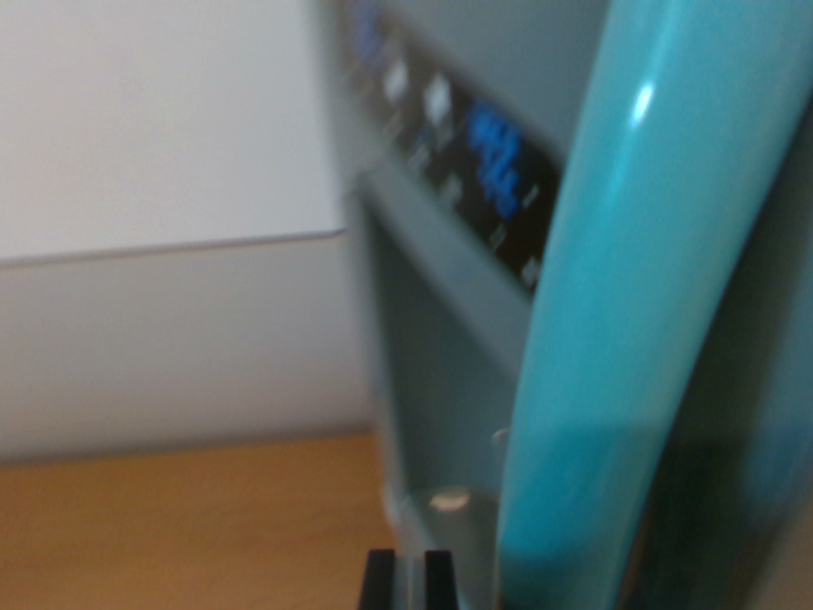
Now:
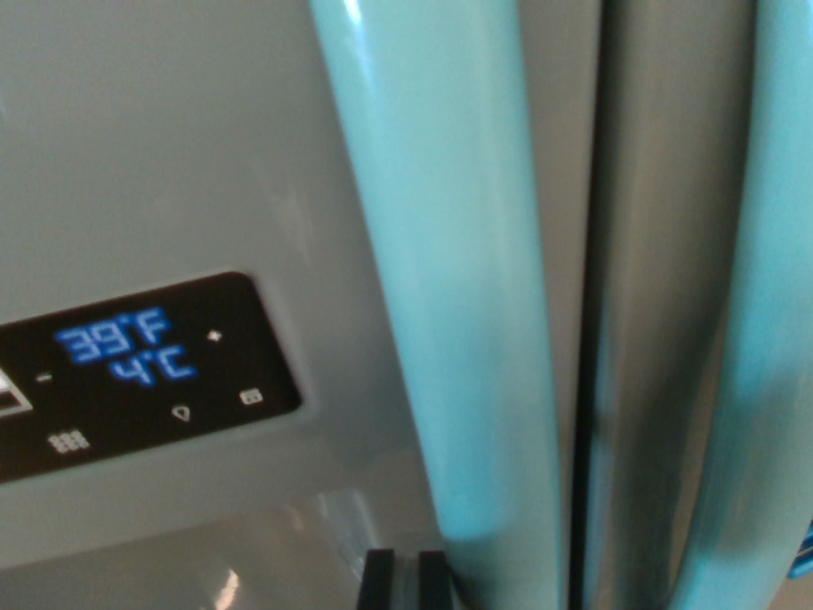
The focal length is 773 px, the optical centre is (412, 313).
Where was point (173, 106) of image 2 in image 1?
out of view
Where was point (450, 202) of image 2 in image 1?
out of view
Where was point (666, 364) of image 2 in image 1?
out of view
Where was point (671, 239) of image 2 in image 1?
out of view
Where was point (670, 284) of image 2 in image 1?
out of view
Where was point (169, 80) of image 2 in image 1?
out of view
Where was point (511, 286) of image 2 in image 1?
out of view
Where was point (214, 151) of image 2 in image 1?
out of view
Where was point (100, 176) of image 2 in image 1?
out of view
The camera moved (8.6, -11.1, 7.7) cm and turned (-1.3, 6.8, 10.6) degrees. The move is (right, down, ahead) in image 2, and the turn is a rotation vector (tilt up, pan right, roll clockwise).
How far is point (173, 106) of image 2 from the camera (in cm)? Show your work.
Match in image 1: out of view, so can't triangulate
Estimated depth ≈ 11.9 cm
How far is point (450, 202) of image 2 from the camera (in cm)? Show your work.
Match in image 1: out of view, so can't triangulate
Estimated depth ≈ 9.9 cm
